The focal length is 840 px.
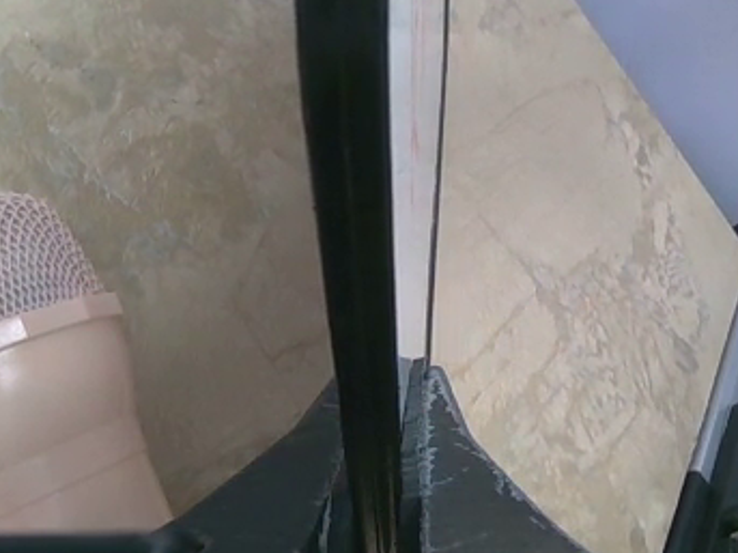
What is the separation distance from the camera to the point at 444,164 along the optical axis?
1.176 ft

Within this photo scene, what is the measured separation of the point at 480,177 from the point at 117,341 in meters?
0.222

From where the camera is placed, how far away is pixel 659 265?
450 millimetres

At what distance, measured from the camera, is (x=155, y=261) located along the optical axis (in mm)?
249

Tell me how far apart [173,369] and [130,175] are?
6.0 centimetres

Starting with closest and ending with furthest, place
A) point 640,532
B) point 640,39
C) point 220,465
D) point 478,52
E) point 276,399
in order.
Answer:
point 220,465
point 276,399
point 640,532
point 478,52
point 640,39

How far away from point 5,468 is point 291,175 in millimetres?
154

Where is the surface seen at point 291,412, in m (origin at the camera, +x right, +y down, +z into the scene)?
(-0.023, 0.041, 0.258)

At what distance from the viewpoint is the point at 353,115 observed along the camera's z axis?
64mm

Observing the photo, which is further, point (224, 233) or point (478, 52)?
point (478, 52)

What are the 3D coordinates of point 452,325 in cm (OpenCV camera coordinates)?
(3.2, 1.9, 32.1)

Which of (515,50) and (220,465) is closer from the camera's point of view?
(220,465)

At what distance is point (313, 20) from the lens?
0.202 feet

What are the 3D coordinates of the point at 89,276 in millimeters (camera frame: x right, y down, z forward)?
(-60, 0, 187)

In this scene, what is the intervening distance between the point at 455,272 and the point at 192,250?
11.6cm

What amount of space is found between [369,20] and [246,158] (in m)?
0.230

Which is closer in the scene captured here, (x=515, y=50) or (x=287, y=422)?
(x=287, y=422)

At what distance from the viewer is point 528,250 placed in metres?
0.373

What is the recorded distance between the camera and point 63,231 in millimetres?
189

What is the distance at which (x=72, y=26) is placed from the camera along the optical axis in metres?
0.263

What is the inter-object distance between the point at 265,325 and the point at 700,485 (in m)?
0.234

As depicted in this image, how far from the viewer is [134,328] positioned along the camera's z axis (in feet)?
0.777

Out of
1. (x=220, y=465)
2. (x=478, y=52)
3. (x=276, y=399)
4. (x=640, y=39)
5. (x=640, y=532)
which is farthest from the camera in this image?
(x=640, y=39)
